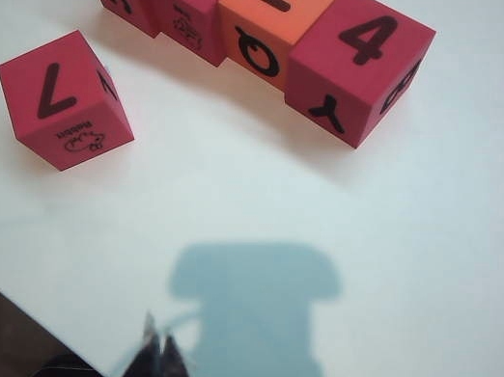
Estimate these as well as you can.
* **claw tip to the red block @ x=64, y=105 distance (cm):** 17
